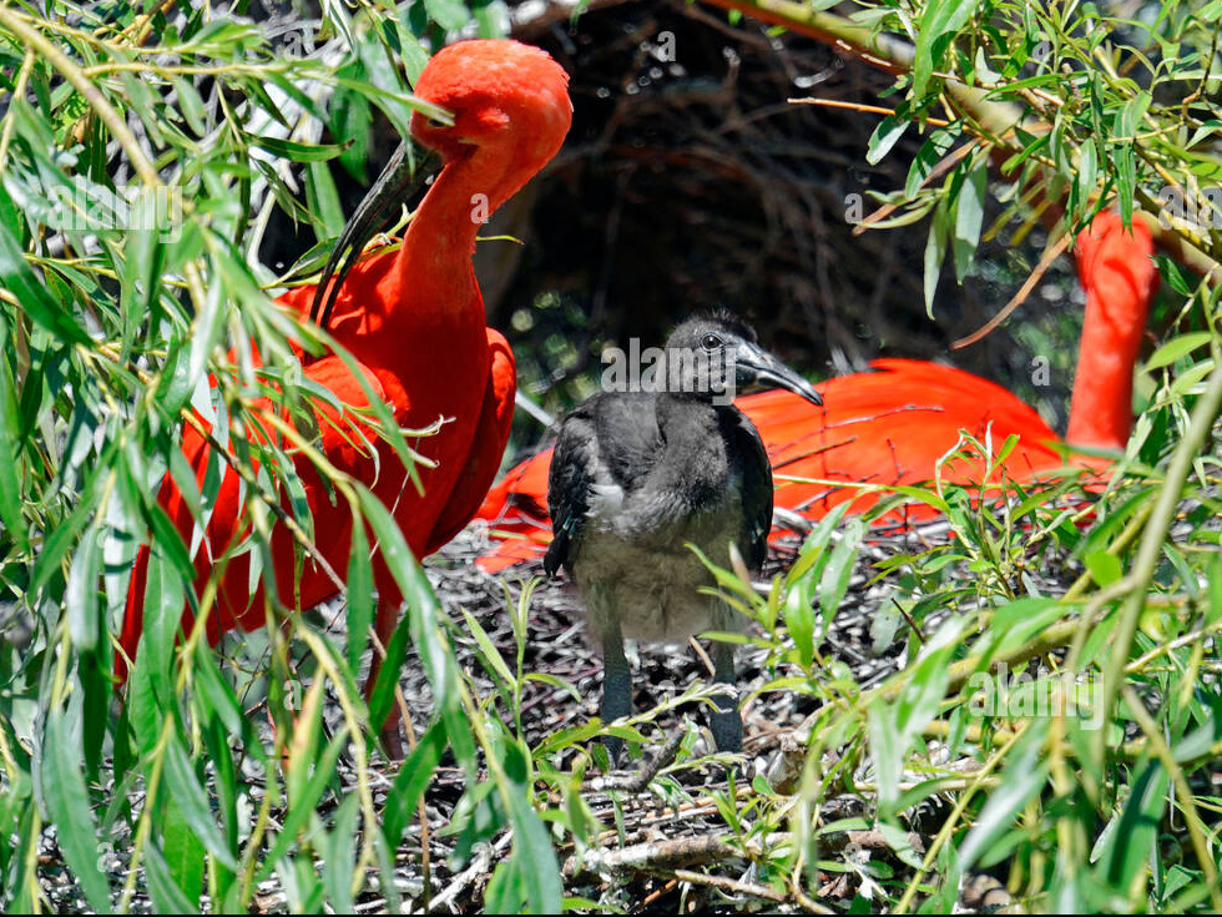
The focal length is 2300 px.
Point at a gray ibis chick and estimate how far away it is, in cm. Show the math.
Pixel: (666, 503)
Edge pixels: (617, 754), (705, 316)
Span in pixels = sqrt((705 - 617)**2 + (754 - 316)**2) = 447 px
Actual span ~ 20.2 cm
Distance from the camera = focal length * actual span / span in pixels = 2300 * 20.2 / 447 = 103.9 cm
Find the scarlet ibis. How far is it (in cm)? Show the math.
Pixel: (920, 416)
Edge pixels: (483, 557), (1139, 343)
Span in pixels = sqrt((1139 - 483)**2 + (557 - 343)**2) = 690 px
Actual span ~ 36.7 cm
Distance from the camera = focal length * actual span / span in pixels = 2300 * 36.7 / 690 = 122.3 cm
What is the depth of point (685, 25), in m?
1.427
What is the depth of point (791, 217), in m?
1.488
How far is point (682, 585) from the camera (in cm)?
104.8
